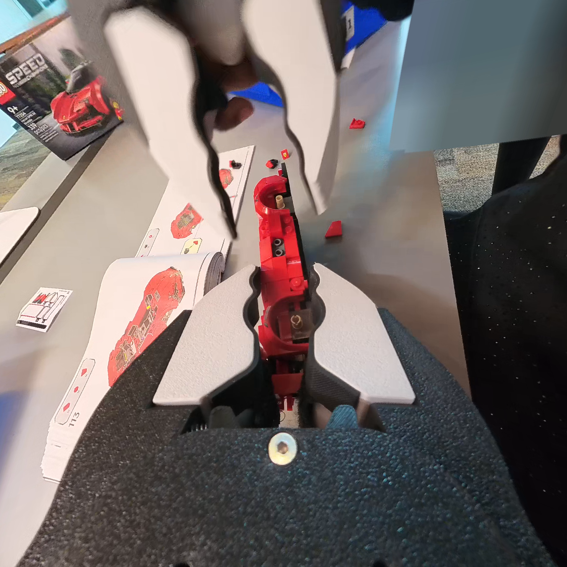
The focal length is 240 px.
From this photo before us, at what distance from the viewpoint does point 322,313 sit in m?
0.094

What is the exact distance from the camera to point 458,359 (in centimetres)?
14.7

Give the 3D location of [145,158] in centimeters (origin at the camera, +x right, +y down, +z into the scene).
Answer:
(-23.0, -20.9, 39.8)

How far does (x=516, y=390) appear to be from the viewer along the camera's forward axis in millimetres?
141

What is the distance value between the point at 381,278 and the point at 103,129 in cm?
62.8

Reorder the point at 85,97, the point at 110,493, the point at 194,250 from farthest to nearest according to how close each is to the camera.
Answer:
the point at 85,97 > the point at 194,250 > the point at 110,493

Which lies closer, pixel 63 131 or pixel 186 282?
pixel 186 282

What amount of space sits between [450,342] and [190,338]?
15.8cm

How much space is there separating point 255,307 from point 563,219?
21.4cm

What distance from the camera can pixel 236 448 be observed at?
0.163ft

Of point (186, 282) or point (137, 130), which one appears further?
point (186, 282)

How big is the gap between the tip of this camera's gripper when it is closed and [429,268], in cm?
11.5

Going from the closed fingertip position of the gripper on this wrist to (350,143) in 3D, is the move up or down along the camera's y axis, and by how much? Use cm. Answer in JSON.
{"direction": "up", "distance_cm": 14.8}

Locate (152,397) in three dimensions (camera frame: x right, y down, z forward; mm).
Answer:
(-35, 31, 64)

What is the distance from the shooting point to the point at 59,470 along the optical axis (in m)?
0.188

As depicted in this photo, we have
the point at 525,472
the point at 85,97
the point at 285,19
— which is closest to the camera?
the point at 285,19

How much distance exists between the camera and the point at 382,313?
0.299ft

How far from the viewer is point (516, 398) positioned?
0.140m

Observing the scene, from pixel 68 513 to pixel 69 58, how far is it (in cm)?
65.7

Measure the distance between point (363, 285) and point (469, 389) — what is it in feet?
0.297

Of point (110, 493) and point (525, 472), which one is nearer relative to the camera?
point (110, 493)

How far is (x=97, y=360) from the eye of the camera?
22.5 cm

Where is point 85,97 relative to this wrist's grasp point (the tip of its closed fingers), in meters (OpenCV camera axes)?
(-0.375, -0.344, 0.306)

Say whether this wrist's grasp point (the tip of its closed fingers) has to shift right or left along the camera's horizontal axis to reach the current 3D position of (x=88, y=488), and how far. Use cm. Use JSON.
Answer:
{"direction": "left", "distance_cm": 3.9}

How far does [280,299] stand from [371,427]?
0.073 m

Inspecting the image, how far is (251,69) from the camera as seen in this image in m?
0.133

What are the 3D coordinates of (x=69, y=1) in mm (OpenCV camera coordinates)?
(-78, -102, 86)
